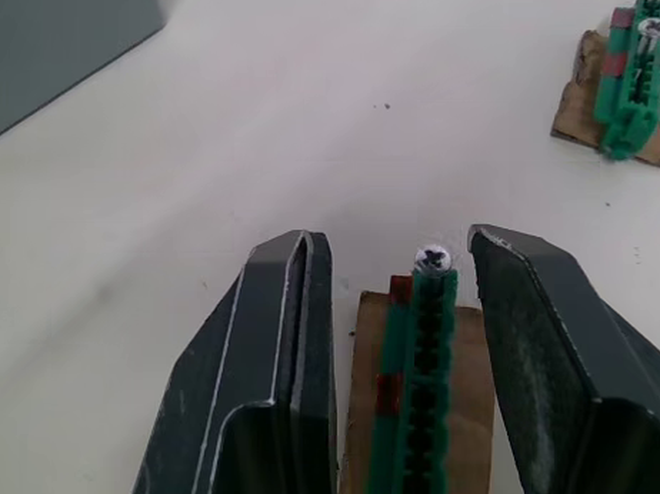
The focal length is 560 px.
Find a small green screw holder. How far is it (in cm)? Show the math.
Location: (419, 387)
Endpoints: (375, 389), (449, 393)
Size in pixels = sqrt((449 - 375)**2 + (393 - 389)**2) = 74 px
Physical size ~ 1.3 cm
Distance = focal length * physical size / size in pixels = 560 * 1.3 / 74 = 9.8 cm
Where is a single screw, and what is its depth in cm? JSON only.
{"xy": [433, 259], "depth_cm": 9.8}
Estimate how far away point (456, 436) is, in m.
0.10
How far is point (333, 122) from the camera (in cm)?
13.9
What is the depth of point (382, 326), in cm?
10.5
